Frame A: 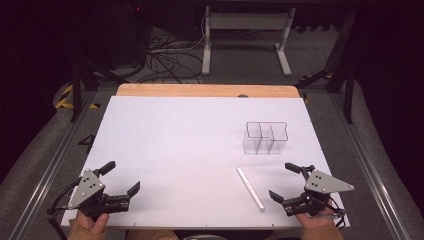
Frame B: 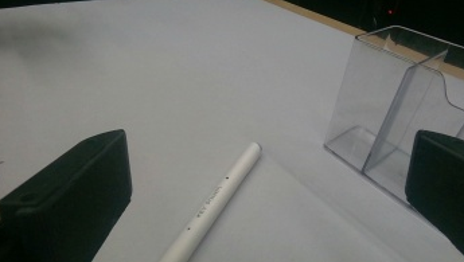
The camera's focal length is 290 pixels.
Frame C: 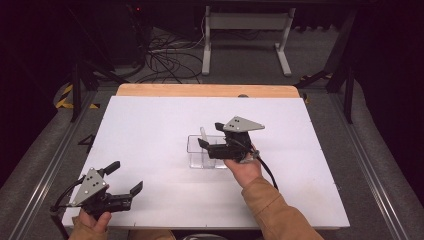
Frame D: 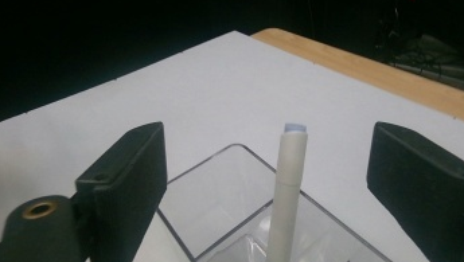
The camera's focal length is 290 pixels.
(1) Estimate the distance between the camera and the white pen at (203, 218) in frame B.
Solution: about 7.3 inches
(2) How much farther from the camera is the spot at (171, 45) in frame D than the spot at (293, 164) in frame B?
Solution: 16.7 inches
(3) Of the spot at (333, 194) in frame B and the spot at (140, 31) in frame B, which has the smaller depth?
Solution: the spot at (333, 194) in frame B
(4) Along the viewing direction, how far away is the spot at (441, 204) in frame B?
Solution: about 3.0 inches
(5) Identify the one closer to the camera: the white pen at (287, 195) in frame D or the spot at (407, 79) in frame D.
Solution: the white pen at (287, 195) in frame D
